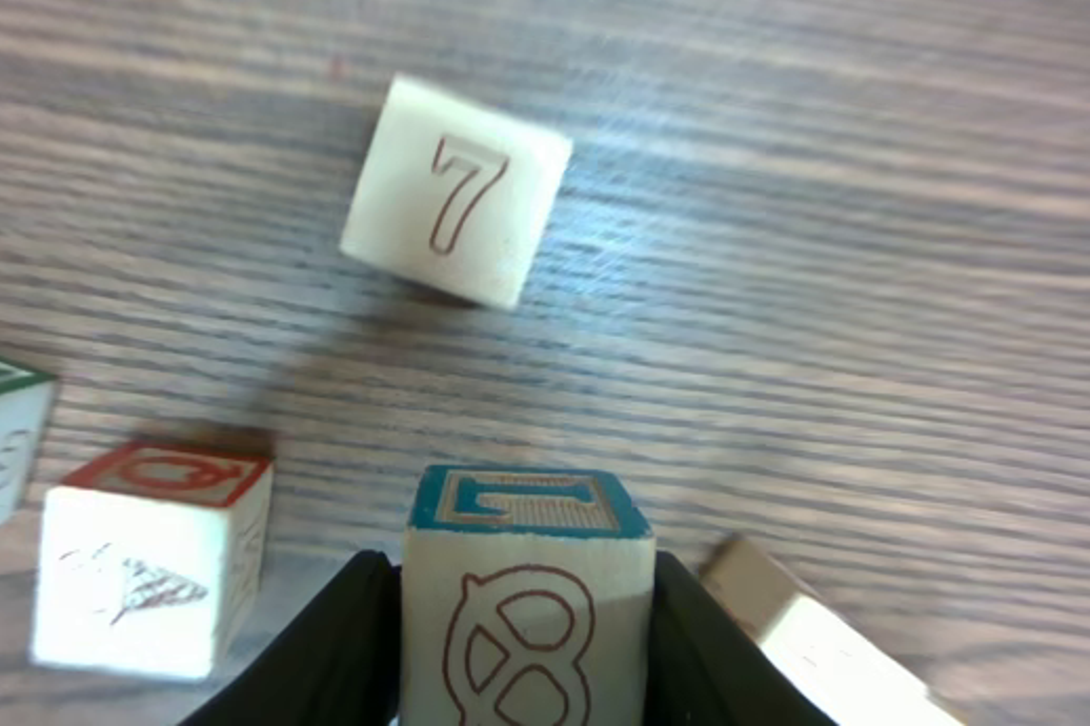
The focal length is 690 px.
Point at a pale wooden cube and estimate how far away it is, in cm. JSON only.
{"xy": [531, 539], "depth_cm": 7.8}
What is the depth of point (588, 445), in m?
0.146
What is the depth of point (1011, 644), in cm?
15.7
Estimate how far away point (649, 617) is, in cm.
8.0
